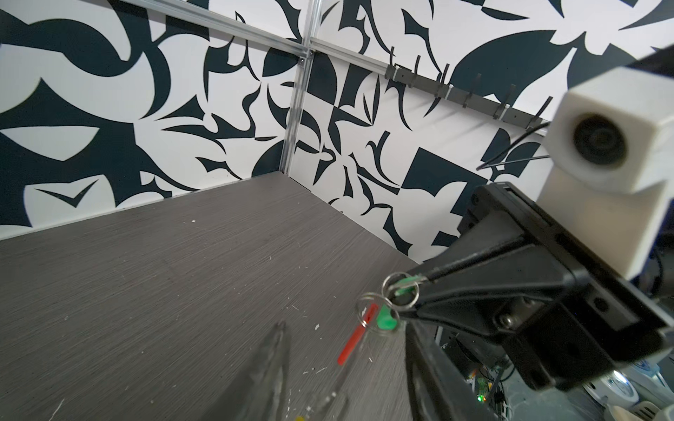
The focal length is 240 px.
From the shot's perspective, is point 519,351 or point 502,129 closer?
point 519,351

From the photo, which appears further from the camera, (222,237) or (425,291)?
(222,237)

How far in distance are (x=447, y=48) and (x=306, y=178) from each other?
619mm

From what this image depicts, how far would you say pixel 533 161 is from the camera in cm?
58.2

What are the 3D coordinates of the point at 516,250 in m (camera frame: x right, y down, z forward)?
(0.086, 0.023, 0.118)

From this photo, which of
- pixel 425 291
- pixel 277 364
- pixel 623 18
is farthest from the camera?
pixel 623 18

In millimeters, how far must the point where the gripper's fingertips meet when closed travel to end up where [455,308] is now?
76

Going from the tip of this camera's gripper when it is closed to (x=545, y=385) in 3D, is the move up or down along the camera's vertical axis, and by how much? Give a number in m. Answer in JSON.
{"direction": "down", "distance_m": 0.040}

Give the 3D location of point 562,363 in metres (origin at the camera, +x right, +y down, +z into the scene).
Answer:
(0.112, 0.079, 0.121)

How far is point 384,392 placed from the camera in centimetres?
40.2

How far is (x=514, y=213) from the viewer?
13.5 cm

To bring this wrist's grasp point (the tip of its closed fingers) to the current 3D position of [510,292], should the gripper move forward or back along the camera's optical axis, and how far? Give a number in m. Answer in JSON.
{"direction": "forward", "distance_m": 0.018}

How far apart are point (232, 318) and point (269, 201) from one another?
1.274 feet

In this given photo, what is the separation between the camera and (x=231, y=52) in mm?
621

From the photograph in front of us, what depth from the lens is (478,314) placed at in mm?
140

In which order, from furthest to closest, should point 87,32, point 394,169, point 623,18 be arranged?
point 394,169, point 623,18, point 87,32

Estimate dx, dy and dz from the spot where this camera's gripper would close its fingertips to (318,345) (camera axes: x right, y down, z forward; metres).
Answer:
(-0.048, 0.196, 0.335)

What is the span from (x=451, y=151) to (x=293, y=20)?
60.6 centimetres

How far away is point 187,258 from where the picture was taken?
1.616ft

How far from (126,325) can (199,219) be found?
0.900 ft

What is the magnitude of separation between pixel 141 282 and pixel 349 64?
0.745 m

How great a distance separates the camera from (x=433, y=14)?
61.2 centimetres

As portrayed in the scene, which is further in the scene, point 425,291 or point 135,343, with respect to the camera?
point 135,343

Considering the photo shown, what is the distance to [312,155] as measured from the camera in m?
0.920

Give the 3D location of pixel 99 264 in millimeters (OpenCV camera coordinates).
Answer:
(-446, 108, 426)

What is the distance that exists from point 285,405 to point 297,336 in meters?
0.099

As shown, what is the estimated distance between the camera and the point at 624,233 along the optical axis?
0.103m
